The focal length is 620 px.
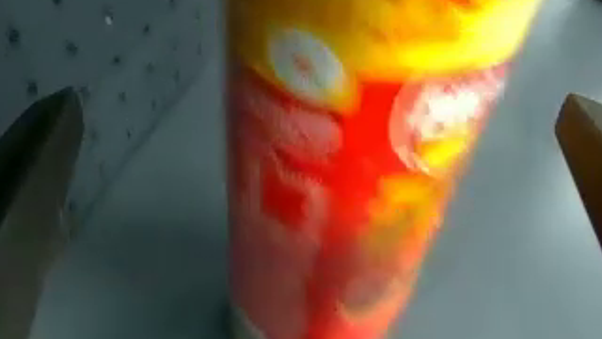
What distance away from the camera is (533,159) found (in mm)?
342

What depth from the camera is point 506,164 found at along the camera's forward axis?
33.9 centimetres

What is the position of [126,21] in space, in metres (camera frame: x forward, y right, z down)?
(0.290, -0.084, -0.071)

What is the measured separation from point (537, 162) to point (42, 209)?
0.292m

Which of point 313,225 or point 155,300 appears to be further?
point 155,300

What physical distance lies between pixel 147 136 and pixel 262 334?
161 millimetres

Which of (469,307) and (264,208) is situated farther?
(469,307)

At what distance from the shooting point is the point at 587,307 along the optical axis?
0.285 m

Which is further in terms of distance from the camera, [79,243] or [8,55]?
[79,243]

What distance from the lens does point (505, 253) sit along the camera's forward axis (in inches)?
11.90

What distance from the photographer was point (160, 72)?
0.336 metres

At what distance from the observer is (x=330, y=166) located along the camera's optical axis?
0.143 m

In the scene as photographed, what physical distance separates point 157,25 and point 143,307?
0.144 metres

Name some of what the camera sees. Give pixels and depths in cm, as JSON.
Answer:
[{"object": "red can", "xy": [377, 130], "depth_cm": 13.3}]

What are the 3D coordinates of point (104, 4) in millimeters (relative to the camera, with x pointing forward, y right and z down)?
(270, -88, -73)

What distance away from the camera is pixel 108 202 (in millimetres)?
309

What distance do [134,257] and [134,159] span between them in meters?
0.063

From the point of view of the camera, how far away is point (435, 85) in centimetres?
12.6
